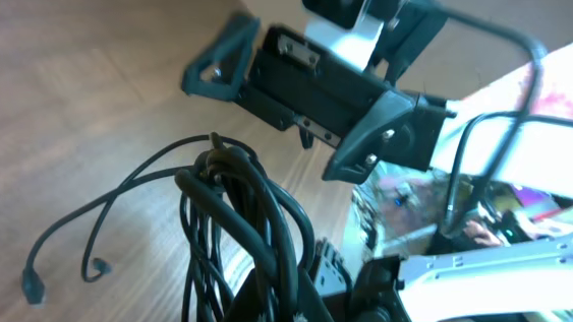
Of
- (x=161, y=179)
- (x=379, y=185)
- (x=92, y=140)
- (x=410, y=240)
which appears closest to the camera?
(x=92, y=140)

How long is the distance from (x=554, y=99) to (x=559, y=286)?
2.367 meters

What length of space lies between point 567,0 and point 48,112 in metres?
0.878

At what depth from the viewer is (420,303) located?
13.90 inches

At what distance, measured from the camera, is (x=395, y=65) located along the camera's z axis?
0.285m

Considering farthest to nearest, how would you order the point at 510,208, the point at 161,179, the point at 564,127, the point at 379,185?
the point at 379,185 → the point at 510,208 → the point at 161,179 → the point at 564,127

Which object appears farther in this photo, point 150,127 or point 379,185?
point 379,185

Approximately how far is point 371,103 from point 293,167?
1.396ft

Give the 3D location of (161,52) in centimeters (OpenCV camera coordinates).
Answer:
(-19.3, -16.8, 50.6)

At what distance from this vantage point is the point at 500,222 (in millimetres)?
1961

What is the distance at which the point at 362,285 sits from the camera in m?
0.391

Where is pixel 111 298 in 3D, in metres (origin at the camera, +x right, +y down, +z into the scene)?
(-0.164, 0.129, 0.302)

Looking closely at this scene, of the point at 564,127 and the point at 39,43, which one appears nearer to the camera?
the point at 564,127

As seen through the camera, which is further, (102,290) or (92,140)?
(92,140)

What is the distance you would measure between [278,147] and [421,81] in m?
0.409

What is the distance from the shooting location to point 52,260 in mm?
281

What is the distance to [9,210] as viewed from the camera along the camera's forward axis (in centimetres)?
27.4

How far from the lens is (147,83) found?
45.6 cm

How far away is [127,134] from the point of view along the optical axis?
0.395 metres

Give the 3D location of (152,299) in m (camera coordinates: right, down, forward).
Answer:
(-0.137, 0.141, 0.329)

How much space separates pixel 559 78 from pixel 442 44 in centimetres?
190.1

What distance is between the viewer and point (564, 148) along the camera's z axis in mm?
259

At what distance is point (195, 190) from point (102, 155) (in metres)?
0.327
